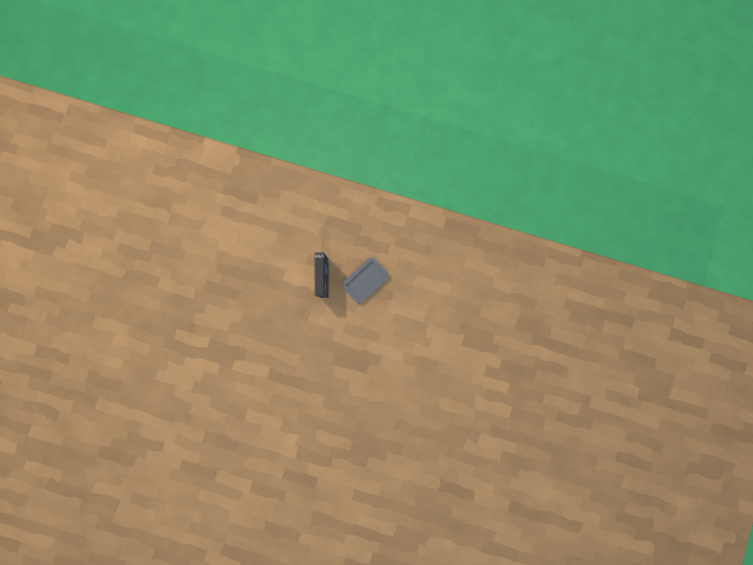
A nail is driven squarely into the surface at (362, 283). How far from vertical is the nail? Roughly 1°.
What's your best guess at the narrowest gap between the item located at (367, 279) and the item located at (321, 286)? Roughly 1 inch.
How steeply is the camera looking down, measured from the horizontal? Roughly 87°.
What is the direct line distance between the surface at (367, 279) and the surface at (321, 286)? Roughly 5 inches.
